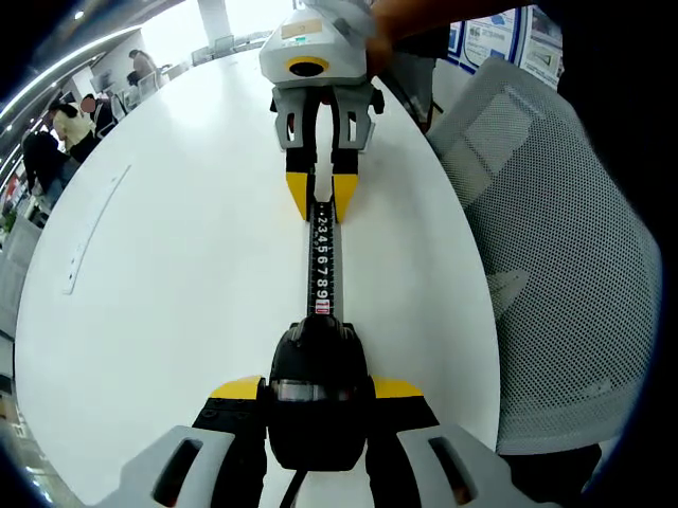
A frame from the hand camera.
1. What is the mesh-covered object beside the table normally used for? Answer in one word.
Sitting
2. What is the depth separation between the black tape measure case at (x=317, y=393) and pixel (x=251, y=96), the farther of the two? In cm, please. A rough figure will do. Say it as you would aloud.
thirty-two centimetres
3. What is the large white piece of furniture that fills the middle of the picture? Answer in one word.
Table
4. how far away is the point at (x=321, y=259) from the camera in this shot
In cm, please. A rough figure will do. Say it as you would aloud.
nineteen centimetres
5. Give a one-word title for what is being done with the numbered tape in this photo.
Measuring
